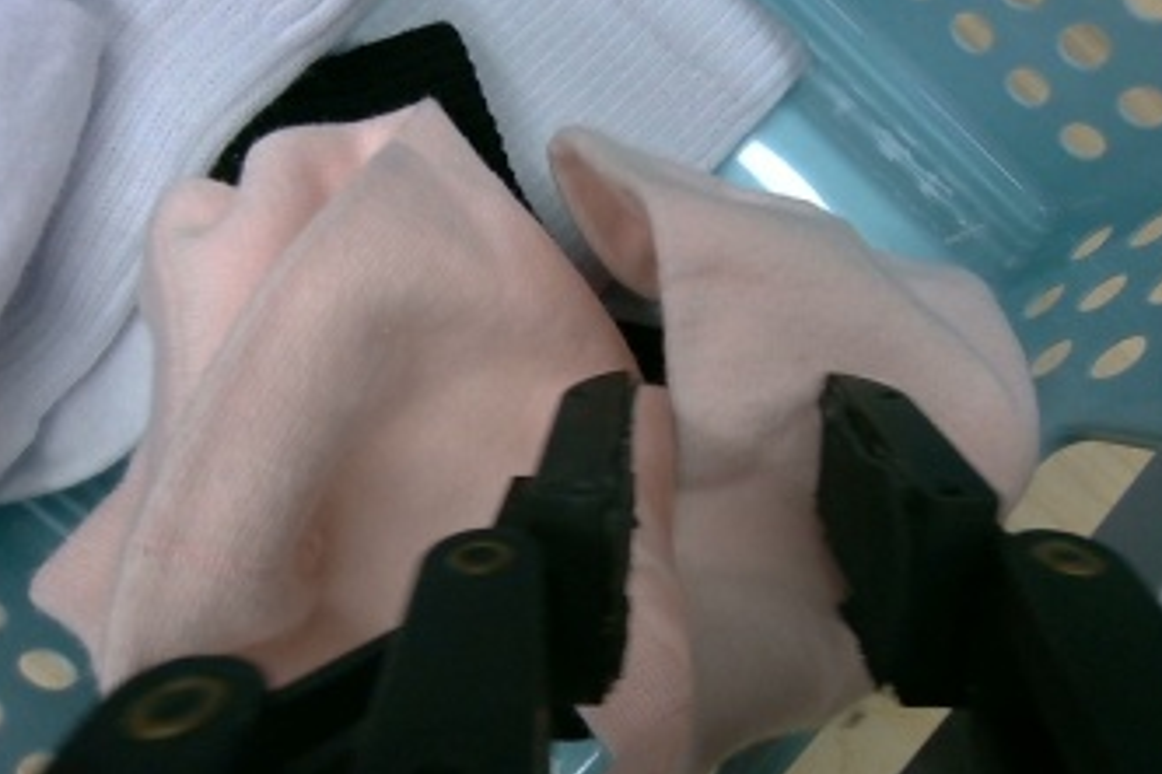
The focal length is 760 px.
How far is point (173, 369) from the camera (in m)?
0.100
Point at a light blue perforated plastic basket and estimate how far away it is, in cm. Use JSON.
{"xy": [1107, 134], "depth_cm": 13.9}
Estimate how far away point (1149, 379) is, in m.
0.105
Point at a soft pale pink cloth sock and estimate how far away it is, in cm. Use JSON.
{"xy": [348, 432], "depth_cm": 10.0}
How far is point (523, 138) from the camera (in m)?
0.149
